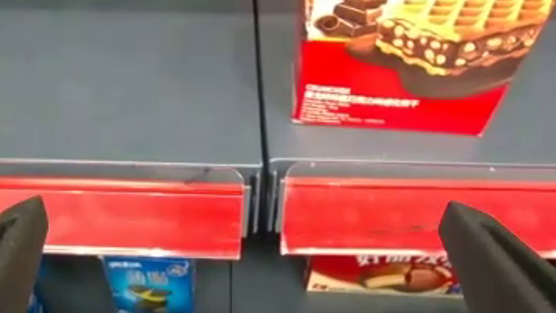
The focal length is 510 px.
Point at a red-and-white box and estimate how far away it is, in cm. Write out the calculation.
Location: (423, 21)
Endpoints: (303, 26), (532, 43)
Size in the image = sqrt((532 - 303)^2 + (43 - 26)^2) = 230 px
Actual size: about 9.7 cm
Depth = focal length * actual size / size in the image = 510 * 9.7 / 230 = 21.5 cm
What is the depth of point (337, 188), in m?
0.245
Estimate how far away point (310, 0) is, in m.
0.211
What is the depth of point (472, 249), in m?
0.112
